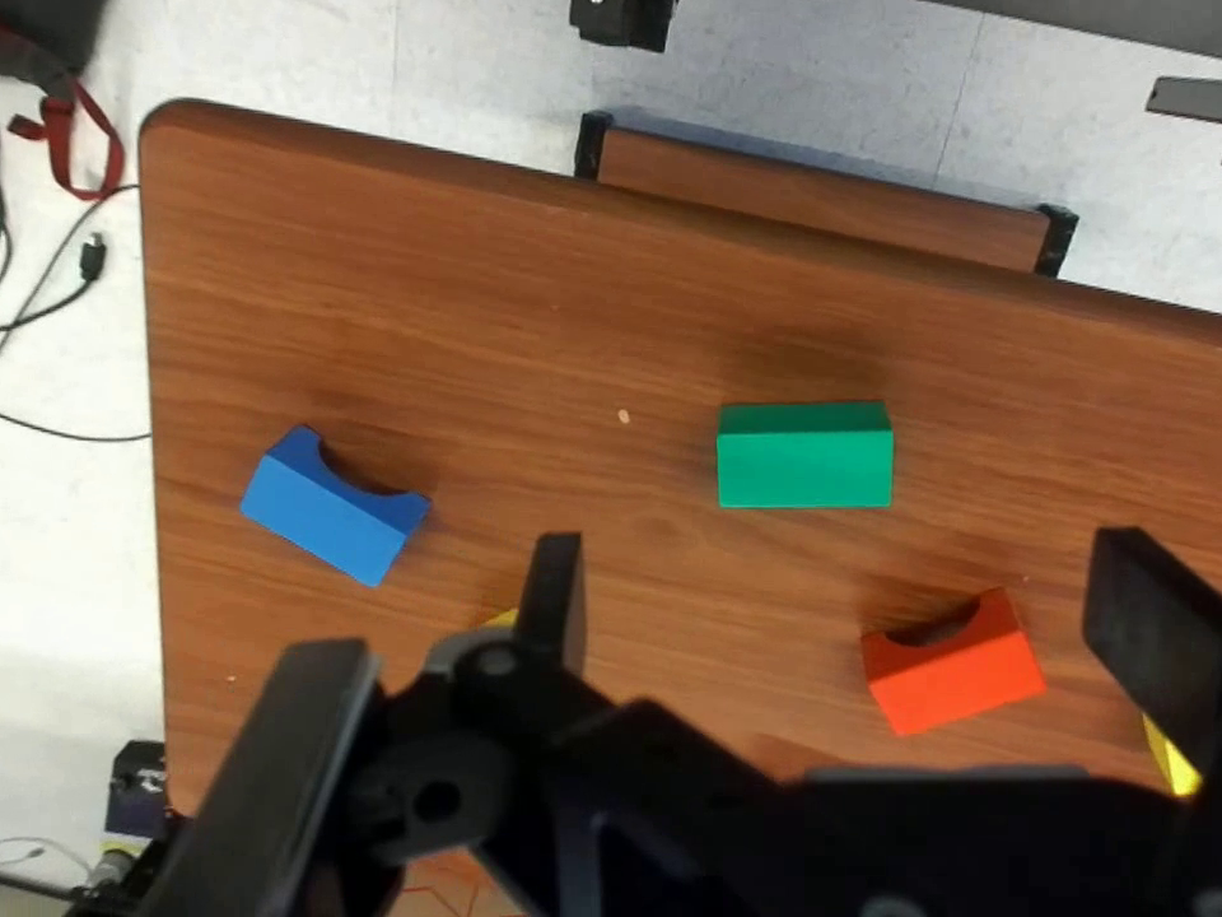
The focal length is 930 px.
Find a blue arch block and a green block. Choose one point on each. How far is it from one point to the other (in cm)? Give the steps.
Blue arch block: pixel (325, 513), depth ≈ 34.9 cm
Green block: pixel (806, 455), depth ≈ 32.1 cm
Offset across the image ≈ 17.8 cm
Depth offset = 34.9 − 32.1 = 2.8 cm
Distance = √(offset across the image² + depth offset²) = √(17.8² + 2.8²) = 18.0 cm
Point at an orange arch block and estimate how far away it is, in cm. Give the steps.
Pixel: (956, 670)
Edge pixels: (870, 692), (1028, 637)
Apparent size = √((1028 − 870)² + (692 − 637)²) = 167 px
Real size ≈ 6.1 cm
Distance = focal length × real size / apparent size = 930 × 6.1 / 167 = 34.0 cm
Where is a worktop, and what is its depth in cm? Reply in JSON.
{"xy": [442, 292], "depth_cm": 34.7}
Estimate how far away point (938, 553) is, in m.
0.36
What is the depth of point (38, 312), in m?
1.20
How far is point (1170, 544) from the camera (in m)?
0.35
